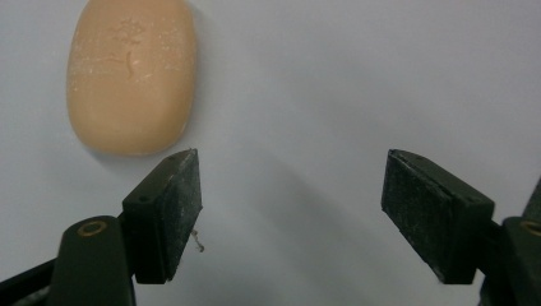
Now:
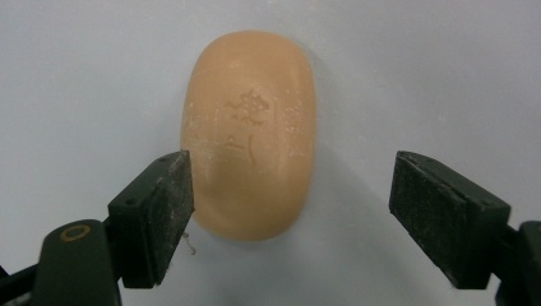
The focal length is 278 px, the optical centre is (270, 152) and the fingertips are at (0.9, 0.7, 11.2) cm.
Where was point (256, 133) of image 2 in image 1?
[134, 50]
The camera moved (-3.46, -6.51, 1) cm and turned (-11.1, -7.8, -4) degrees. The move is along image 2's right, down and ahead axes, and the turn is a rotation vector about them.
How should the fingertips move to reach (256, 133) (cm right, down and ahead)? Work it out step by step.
Match in image 1: (134, 50)
Lens distortion: small
Without the rotation = (134, 50) rotated by (11.1, 7.8, 4) degrees = (177, -17)
Parallax in y = -17 - 133 = -150 px
Pixels from centre = -17 - 152 = -169 px
Depth = (focal length * move down - pixels from centre * move ahead) / parallax = (278 * (-6.51) - (-169) * 1) / (-150) = (-1809.78 - (-169)) / (-150) = -1640.78 / (-150) = 10.9 cm
Right of the camera = (x - centre x) * depth / focal length = (256 - 270) * 10.9 / 278 = -0.5 cm
Down from the camera = (y - centre y) * depth / focal length = (133 - 152) * 10.9 / 278 = -0.7 cm
From the fingertips = (right, down, depth) - fingertips = (-0.5, -0.7, 10.9) - (0.9, 0.7, 11.2) = (-1.4, -1.4, -0.3) cm
Would the fingertips close on that exact spot? maybe
